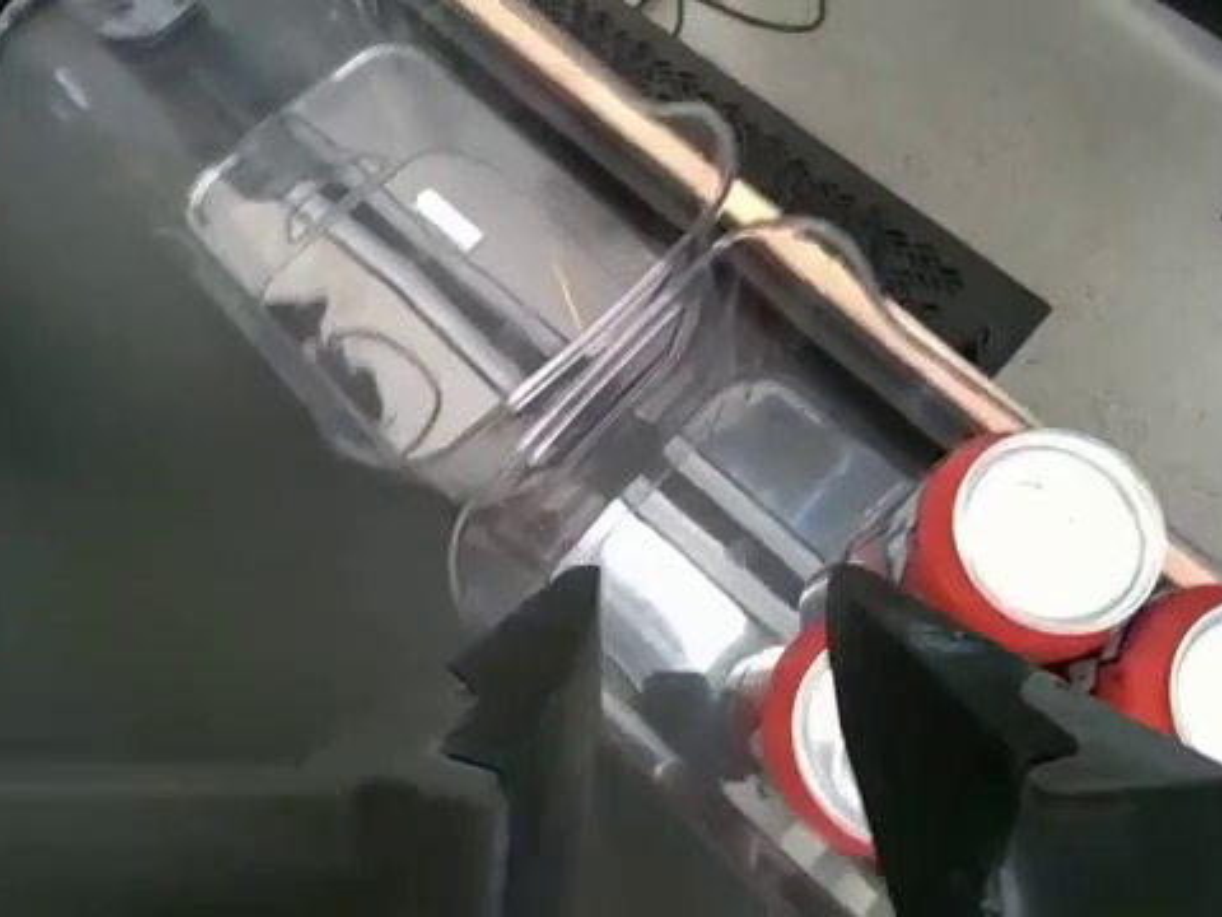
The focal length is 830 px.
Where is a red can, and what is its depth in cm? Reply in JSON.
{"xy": [808, 739], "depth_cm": 20.6}
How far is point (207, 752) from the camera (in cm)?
33.1
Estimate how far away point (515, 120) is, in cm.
41.0
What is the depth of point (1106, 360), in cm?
125.2
